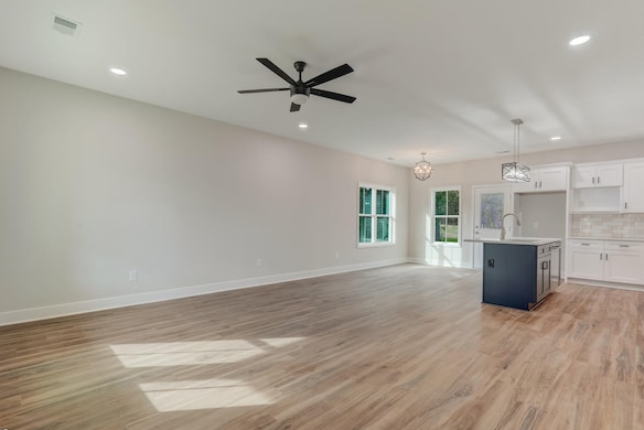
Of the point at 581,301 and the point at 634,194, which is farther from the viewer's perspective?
the point at 634,194

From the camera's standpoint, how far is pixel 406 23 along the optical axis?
8.78ft

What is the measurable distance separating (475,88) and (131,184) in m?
4.79

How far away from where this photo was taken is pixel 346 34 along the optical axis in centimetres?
286

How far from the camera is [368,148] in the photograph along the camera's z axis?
7.22 m

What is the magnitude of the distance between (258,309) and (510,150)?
6540 mm

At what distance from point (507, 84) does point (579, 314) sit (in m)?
3.22

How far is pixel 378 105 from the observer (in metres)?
4.55

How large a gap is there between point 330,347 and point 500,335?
1.90 metres

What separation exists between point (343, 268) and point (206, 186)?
3.79 m

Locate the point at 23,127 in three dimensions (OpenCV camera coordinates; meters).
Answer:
(-3.50, -1.02, 3.73)

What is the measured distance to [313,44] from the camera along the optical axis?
120 inches

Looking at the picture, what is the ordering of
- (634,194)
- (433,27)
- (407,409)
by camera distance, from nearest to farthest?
(407,409), (433,27), (634,194)

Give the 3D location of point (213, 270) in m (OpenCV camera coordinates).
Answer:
(-1.83, 0.95, 5.29)

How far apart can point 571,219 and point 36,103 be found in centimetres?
935

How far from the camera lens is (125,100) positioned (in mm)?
4450

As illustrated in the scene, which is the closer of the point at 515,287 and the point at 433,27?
the point at 433,27

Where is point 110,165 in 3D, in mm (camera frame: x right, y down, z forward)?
(-2874, -663, 4308)

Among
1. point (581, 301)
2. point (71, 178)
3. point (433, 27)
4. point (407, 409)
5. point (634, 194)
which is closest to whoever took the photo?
point (407, 409)

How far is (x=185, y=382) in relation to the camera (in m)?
2.38

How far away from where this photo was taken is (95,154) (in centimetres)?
419

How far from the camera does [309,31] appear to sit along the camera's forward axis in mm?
2830
